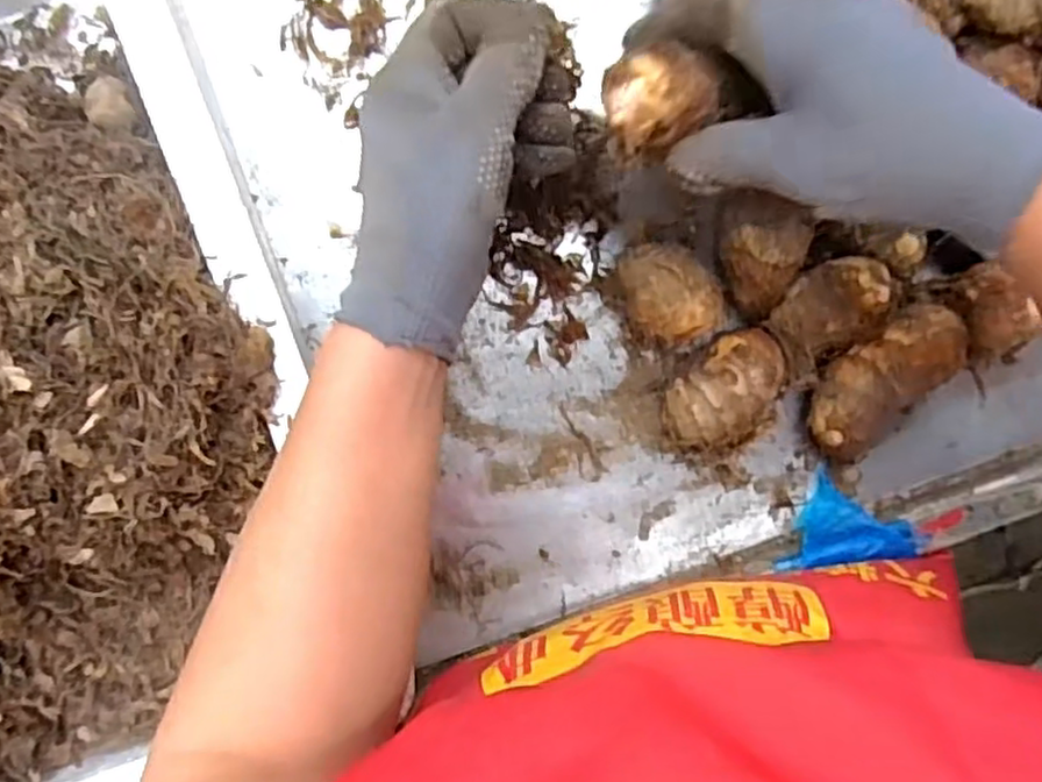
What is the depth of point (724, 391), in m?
0.378
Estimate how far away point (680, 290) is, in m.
0.376
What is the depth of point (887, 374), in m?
0.382
